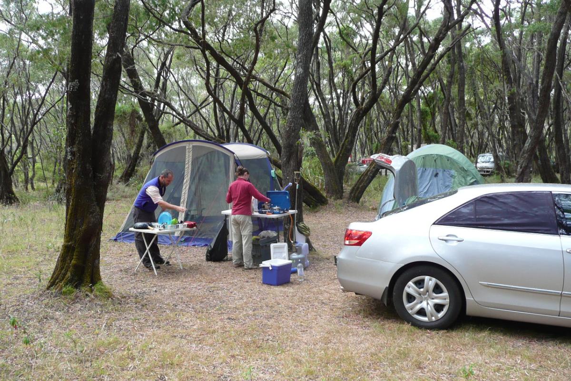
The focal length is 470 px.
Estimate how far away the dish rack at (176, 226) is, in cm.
726.0
